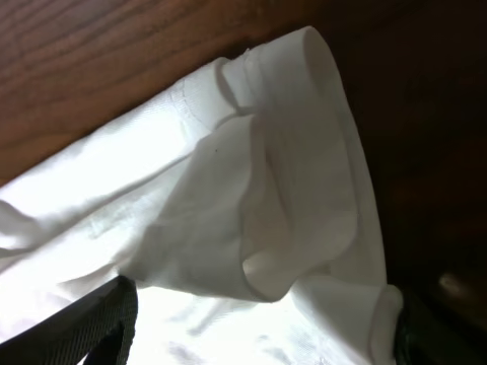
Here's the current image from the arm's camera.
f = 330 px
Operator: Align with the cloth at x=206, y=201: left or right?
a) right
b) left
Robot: b)
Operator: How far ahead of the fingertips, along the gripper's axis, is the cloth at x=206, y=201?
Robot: 1.6cm
